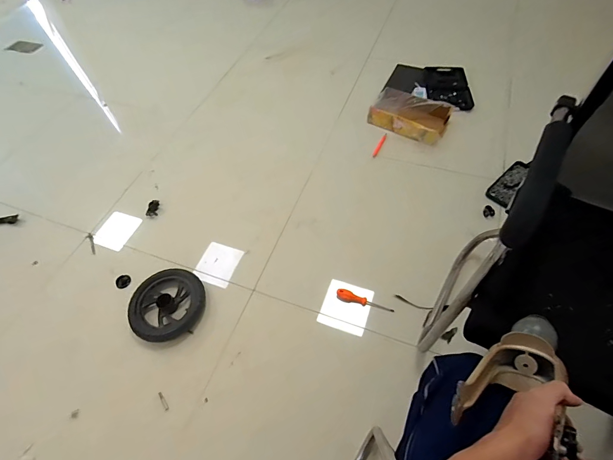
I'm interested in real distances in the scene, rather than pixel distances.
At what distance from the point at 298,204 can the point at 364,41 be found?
143.4 centimetres

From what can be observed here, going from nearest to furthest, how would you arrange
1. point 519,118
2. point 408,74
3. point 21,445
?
1. point 21,445
2. point 519,118
3. point 408,74

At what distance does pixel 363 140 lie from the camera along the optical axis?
1591 millimetres

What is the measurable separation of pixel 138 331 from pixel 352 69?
1.783 metres

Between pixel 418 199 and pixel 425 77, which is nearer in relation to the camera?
pixel 418 199

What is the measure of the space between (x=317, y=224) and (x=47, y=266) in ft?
3.701

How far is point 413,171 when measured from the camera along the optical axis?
1492mm

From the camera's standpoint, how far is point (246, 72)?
6.559ft

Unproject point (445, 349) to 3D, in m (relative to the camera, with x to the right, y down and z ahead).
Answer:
(0.447, 0.385, 1.047)

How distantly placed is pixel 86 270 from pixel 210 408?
75.7 centimetres

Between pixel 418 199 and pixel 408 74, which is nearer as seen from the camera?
pixel 418 199

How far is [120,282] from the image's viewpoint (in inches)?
49.69

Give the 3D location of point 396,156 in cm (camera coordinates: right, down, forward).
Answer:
(42.3, -34.6, 152.4)

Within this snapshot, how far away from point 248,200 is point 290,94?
2.782ft

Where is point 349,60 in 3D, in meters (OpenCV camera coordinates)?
(0.265, -1.050, 2.013)

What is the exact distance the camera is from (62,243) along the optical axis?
1.395m

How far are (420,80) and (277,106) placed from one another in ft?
2.550

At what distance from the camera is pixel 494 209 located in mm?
1294

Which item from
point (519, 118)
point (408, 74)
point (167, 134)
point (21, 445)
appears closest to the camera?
point (21, 445)

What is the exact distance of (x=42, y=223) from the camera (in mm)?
1486

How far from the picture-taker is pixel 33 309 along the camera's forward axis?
1.230 m

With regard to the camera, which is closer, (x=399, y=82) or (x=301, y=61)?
(x=399, y=82)

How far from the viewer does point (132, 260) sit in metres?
1.336
